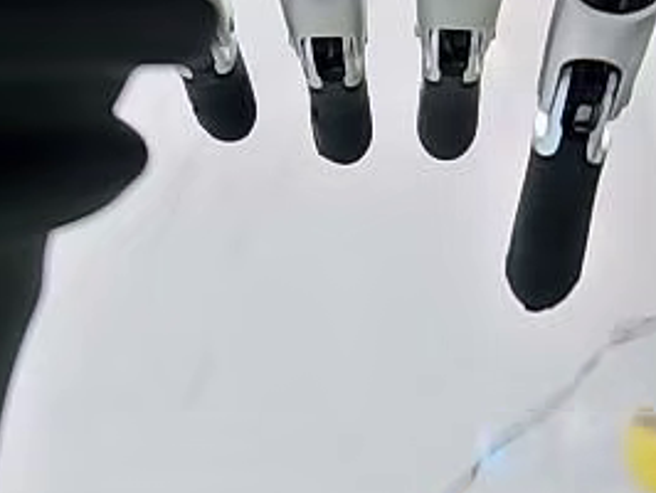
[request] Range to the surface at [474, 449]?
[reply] 698mm.
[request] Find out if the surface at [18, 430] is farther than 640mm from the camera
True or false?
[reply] True.
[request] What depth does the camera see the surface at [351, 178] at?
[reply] 773mm.
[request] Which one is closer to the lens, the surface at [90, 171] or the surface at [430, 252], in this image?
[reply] The surface at [90, 171].
